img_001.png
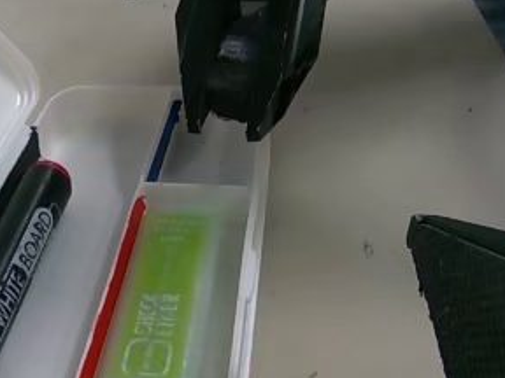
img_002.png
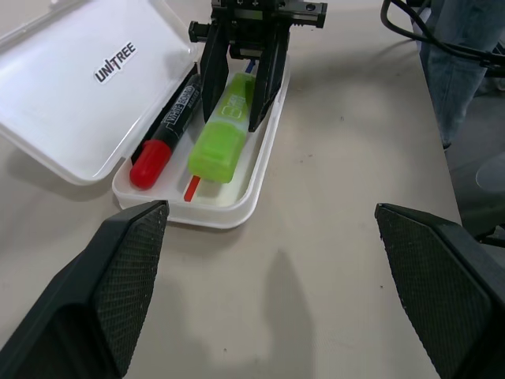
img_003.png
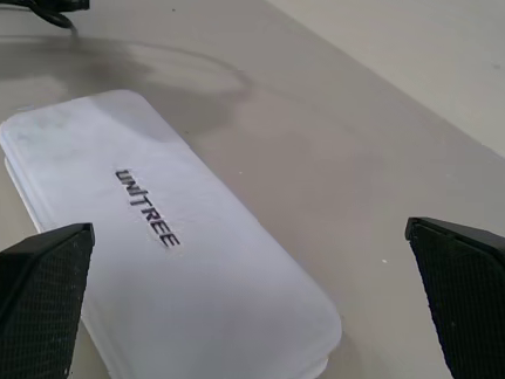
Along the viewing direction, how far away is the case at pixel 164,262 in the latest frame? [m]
0.180
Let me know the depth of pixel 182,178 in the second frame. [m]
0.209
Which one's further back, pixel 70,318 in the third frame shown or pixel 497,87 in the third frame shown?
pixel 497,87 in the third frame shown
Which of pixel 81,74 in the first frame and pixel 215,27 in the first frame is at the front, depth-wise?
pixel 215,27 in the first frame
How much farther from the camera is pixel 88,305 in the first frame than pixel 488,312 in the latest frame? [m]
0.140
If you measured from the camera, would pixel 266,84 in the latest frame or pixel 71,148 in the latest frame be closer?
pixel 71,148 in the latest frame
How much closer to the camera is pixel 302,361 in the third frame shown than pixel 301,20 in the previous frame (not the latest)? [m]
0.046
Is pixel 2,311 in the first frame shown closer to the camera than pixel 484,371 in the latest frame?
no
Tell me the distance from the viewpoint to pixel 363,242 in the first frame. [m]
0.237
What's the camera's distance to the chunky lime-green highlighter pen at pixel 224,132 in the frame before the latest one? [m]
0.190
